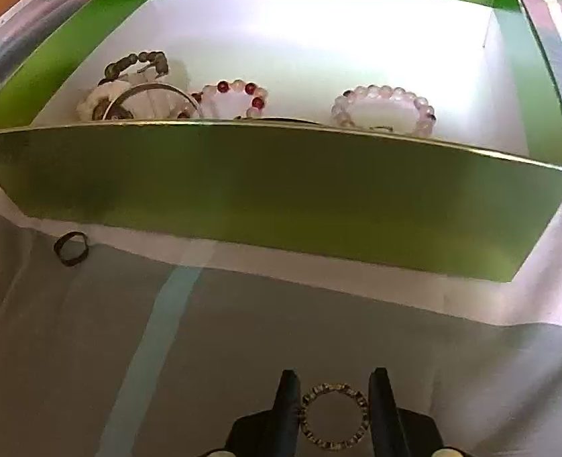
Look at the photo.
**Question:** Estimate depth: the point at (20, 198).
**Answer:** 20.6 cm

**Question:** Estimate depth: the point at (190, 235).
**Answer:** 19.2 cm

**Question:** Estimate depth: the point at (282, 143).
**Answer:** 12.8 cm

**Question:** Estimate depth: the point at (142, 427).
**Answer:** 14.4 cm

